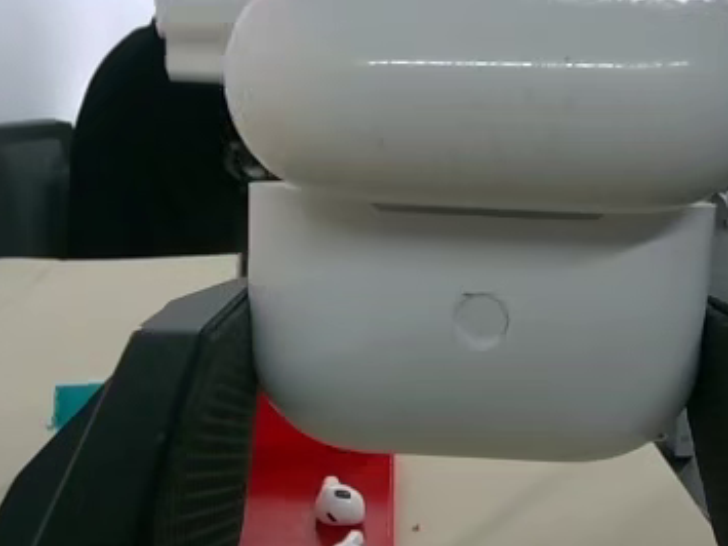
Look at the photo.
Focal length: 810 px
Of the spot at pixel (411, 516) and the spot at pixel (671, 255), the one farther from the camera is the spot at pixel (411, 516).
The spot at pixel (671, 255) and the spot at pixel (302, 274) are 3.8 cm apart.
The spot at pixel (302, 274) lies at roughly 8.7 cm from the camera.
Along the camera's viewing axis, the spot at pixel (193, 493) is 7.0 cm out.
